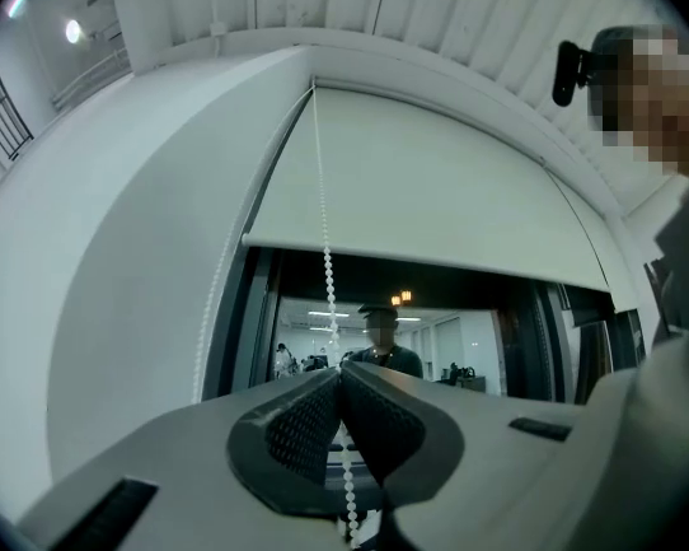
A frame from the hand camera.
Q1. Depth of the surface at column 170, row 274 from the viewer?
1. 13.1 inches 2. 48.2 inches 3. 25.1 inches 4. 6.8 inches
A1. 4

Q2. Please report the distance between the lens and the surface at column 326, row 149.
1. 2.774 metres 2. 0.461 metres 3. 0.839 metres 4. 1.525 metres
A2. 2

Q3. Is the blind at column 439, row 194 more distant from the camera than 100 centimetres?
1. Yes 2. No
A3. 2

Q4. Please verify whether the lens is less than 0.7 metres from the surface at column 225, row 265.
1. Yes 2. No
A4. 1

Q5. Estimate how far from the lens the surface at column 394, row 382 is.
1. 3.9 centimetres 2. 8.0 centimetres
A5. 2

